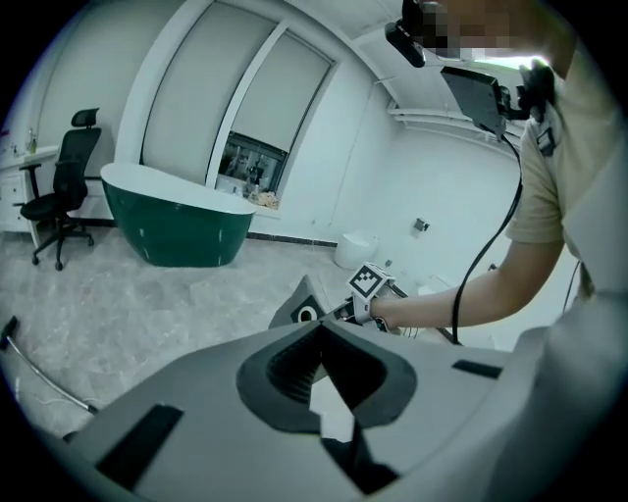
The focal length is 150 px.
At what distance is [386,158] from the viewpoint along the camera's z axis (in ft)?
7.217

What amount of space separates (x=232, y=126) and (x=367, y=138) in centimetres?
181.6

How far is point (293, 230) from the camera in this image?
2103mm

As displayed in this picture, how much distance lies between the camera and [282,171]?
173.8 centimetres

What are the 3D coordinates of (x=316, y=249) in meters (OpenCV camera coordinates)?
(-0.020, -0.023, 2.336)

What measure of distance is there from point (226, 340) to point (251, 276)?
61.7 cm

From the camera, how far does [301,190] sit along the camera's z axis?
72.31 inches

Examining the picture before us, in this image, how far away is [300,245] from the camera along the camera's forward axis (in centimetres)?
222.4

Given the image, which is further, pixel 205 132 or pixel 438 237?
pixel 438 237

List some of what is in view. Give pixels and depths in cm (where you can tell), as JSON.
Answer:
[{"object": "bag", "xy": [301, 310], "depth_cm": 40.6}, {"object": "green bathtub", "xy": [176, 221]}, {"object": "office chair", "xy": [62, 195]}]

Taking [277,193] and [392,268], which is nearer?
[277,193]

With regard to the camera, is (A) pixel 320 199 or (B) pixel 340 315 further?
(A) pixel 320 199

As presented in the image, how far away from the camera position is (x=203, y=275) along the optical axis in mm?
996

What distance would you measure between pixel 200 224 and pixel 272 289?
0.745m

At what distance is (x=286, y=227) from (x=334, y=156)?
3.849 feet

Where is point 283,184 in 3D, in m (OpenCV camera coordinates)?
(-0.431, -0.827, 1.734)

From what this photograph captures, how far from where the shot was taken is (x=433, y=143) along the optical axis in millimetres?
1611

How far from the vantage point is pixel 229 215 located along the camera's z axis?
92.2cm
